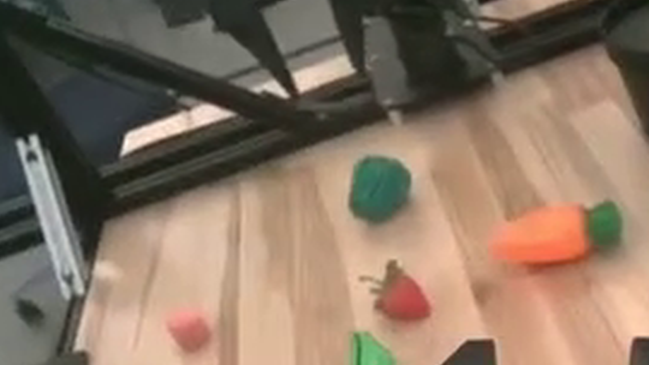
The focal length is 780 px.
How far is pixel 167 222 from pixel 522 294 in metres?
0.386

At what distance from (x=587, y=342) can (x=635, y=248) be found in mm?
89

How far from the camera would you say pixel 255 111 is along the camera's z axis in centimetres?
78.7

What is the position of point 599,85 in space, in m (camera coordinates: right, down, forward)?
(0.255, -0.092, 0.701)

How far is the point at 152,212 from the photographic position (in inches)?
31.96

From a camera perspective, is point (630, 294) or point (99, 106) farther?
point (99, 106)

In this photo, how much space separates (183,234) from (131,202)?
0.317 ft

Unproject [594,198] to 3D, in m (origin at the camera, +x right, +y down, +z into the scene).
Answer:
(0.207, 0.011, 0.577)

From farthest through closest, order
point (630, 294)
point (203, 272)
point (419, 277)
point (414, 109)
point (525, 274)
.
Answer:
1. point (414, 109)
2. point (203, 272)
3. point (419, 277)
4. point (525, 274)
5. point (630, 294)

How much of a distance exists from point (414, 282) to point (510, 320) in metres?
0.075

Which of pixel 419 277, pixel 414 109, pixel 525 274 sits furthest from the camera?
pixel 414 109

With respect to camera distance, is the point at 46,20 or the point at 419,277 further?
the point at 46,20

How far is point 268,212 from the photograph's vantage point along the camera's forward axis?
2.408 feet

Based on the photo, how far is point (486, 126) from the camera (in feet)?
2.348

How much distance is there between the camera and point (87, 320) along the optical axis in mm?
703

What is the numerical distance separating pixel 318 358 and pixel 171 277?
202mm

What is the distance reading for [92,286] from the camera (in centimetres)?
74.2

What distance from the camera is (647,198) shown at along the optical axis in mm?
554

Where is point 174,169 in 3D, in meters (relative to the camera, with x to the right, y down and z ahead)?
(-0.145, -0.012, 0.838)

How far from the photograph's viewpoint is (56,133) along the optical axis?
2.571 feet

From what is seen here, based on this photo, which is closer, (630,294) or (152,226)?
(630,294)

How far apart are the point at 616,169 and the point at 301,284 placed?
267 mm

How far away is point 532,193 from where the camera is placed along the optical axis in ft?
2.006
